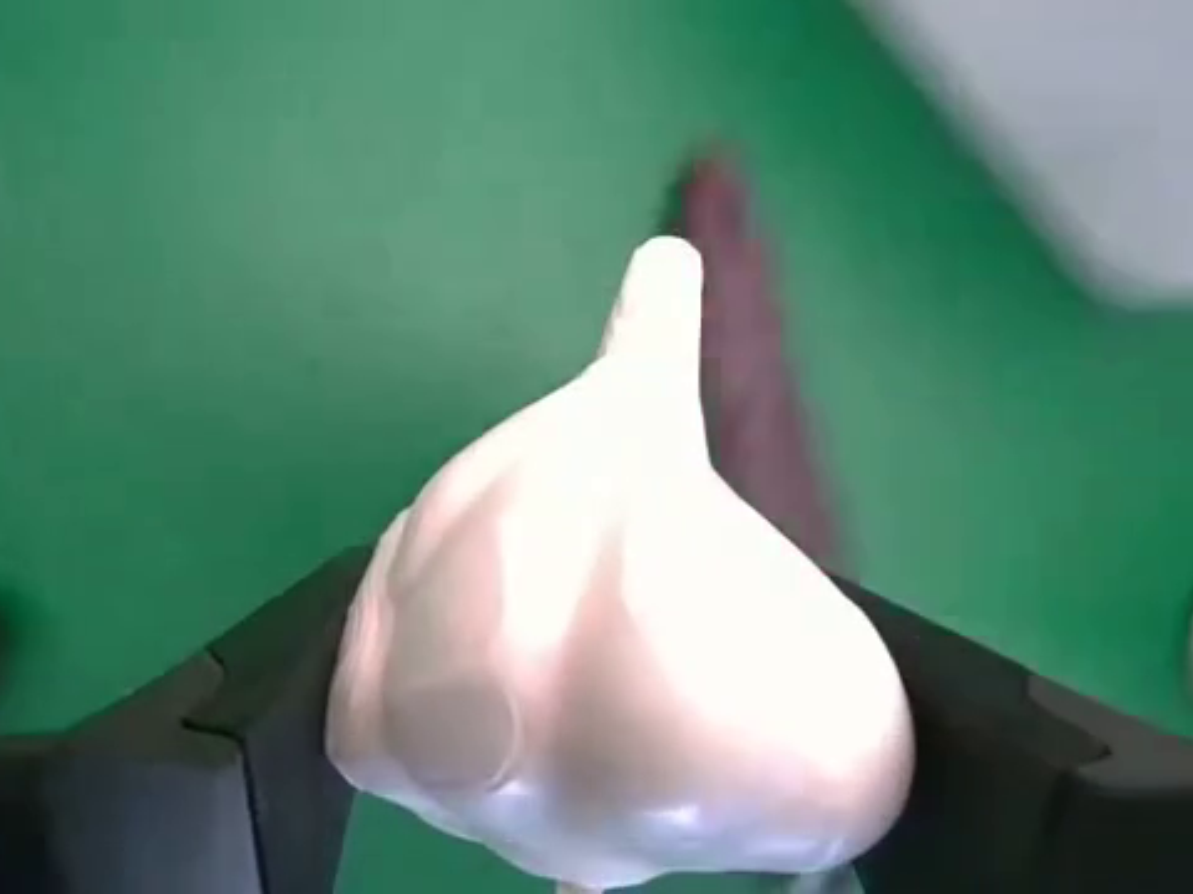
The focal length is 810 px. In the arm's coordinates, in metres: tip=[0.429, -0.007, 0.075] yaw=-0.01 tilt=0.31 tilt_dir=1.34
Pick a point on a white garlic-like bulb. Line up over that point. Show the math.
White garlic-like bulb: at (615, 669)
Spot straight below the gripper: (605, 589)
Gap right in the image ≈ -0.005 m
Gap up in the image ≈ 0.001 m
Image right, in the arm's axes = (cos(yaw), sin(yaw)) = (cos(-0.01), sin(-0.01)) = (1.000, -0.010)
Image up, in the arm's axes = (-sin(yaw), cos(yaw)) = (0.010, 1.000)
Move = gap right * image right + gap up * image up = -0.005 * (1.000, -0.010) + 0.001 * (0.010, 1.000) = (-0.005, 0.001) m
Goal = tip + move = (0.429, -0.007) + (-0.005, 0.001) = (0.424, -0.006) m
Length of the move = sqrt((-0.005)^2 + 0.001^2) = 0.005 m
Already lined up (within 0.02 m)? 0.005 < 0.02, so yes
